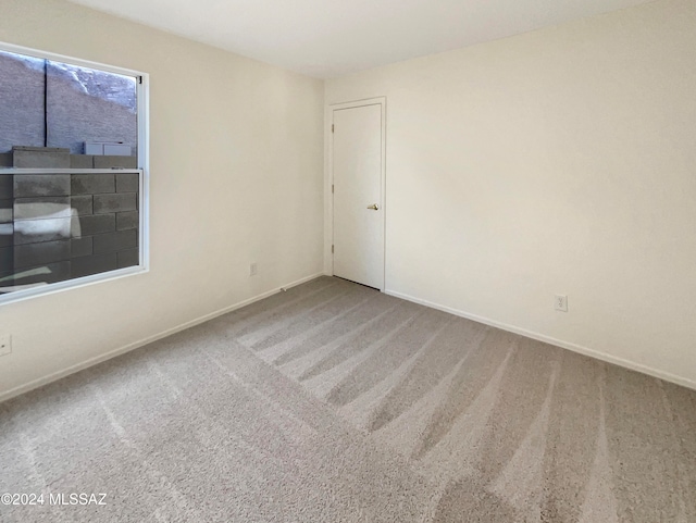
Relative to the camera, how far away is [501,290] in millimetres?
3162

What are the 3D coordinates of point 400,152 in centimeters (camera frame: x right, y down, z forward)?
(55, -114, 370)

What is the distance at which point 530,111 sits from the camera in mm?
2807

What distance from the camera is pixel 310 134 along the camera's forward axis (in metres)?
4.19

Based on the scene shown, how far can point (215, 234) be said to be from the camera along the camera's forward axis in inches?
130

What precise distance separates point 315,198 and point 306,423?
2.97 meters

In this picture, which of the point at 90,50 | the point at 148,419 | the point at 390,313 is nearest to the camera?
the point at 148,419

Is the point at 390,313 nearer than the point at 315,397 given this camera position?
No

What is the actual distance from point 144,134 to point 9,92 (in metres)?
0.75

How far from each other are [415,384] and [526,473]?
816mm

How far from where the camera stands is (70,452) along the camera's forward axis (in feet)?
5.66

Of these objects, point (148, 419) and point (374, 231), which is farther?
point (374, 231)

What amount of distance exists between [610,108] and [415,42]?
158 cm

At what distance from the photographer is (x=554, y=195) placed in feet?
9.07

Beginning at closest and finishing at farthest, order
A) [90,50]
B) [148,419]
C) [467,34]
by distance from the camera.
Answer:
1. [148,419]
2. [90,50]
3. [467,34]

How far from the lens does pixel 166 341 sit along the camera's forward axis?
9.50ft

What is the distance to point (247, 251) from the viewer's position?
364 centimetres

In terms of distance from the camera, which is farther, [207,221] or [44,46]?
[207,221]

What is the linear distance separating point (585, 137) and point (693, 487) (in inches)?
84.9

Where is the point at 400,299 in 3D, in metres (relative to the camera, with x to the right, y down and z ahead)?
(0.58, 0.42, 3.90)

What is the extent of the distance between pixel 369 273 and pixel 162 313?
223 cm

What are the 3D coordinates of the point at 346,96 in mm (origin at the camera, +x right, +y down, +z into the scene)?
(-19, -1914, 4090)

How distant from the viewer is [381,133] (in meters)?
3.83
